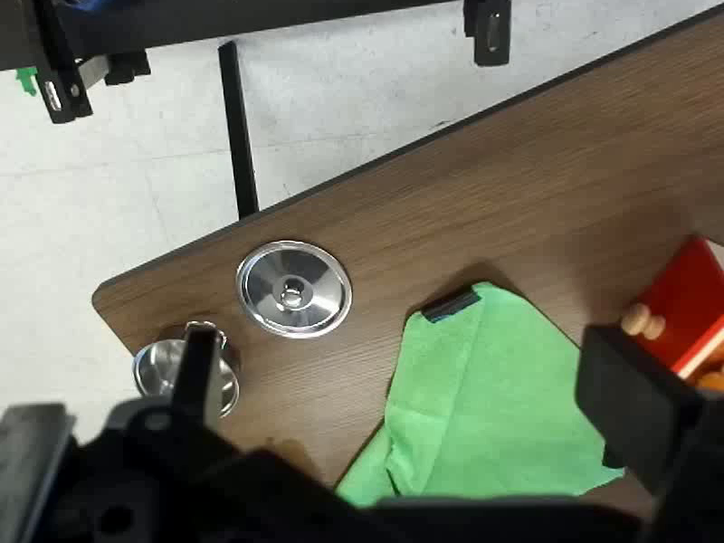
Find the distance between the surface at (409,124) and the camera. 119.2 centimetres from the camera.
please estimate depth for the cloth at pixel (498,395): Looks like 60.4 centimetres.
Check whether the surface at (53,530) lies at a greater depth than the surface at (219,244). nope
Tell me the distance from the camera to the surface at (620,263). Looks like 52.1 centimetres.
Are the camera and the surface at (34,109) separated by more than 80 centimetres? yep
